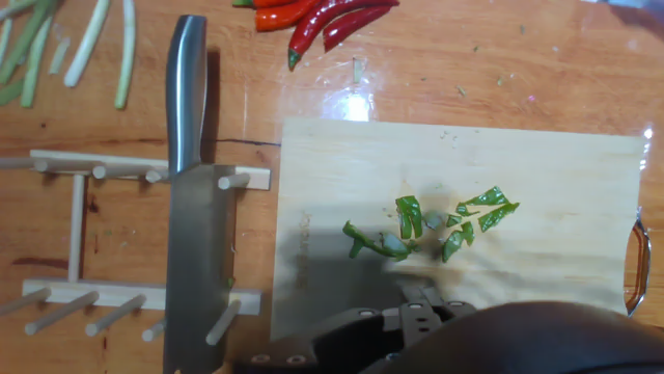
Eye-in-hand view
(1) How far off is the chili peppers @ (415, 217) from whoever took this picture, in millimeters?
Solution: Approximately 427 millimeters.
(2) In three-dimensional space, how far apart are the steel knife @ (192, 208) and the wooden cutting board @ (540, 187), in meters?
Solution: ~0.307 meters
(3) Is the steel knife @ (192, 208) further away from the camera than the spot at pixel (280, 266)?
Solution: No.
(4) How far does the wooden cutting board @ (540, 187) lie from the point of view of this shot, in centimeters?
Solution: Estimated at 43.3 centimeters.
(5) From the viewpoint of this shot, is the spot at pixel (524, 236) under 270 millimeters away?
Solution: No.
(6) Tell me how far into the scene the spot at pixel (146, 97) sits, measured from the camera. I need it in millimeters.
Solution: Approximately 435 millimeters.
